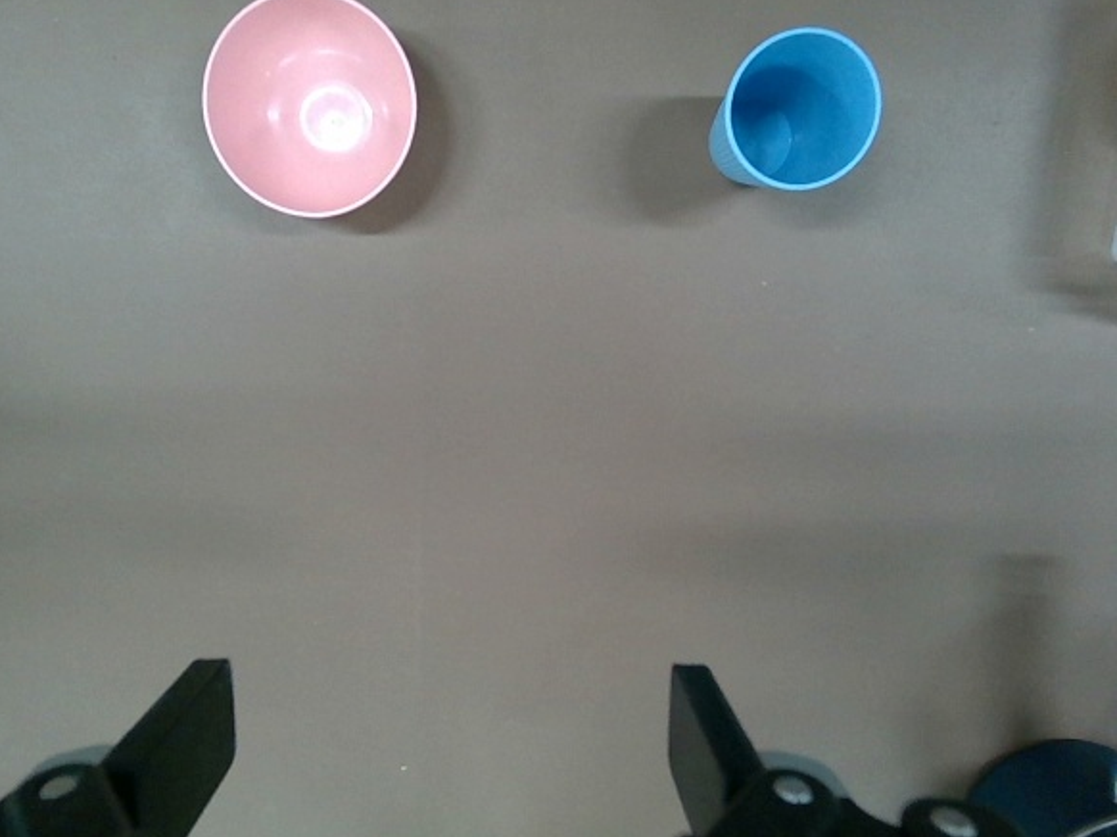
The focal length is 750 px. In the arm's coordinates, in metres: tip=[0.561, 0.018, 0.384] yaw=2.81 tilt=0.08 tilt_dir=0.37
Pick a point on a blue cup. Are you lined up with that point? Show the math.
Blue cup: at (799, 108)
Where the gripper would land: (520, 402)
Gap right in the picture ≈ 0.182 m
Gap up in the picture ≈ 0.194 m
Picture right, in the arm's axes = (cos(yaw), sin(yaw)) = (cos(2.81), sin(2.81)) = (-0.946, 0.326)
Picture up, in the arm's axes = (-sin(yaw), cos(yaw)) = (-0.326, -0.946)
Move = gap right * picture right + gap up * picture up = 0.182 * (-0.946, 0.326) + 0.194 * (-0.326, -0.946) = (-0.235, -0.124) m
Goal = tip + move = (0.561, 0.018) + (-0.235, -0.124) = (0.326, -0.106) m
Length of the move = sqrt((-0.235)^2 + (-0.124)^2) = 0.266 m
Lined up (within 0.02 m)? 0.266 >= 0.02, so no
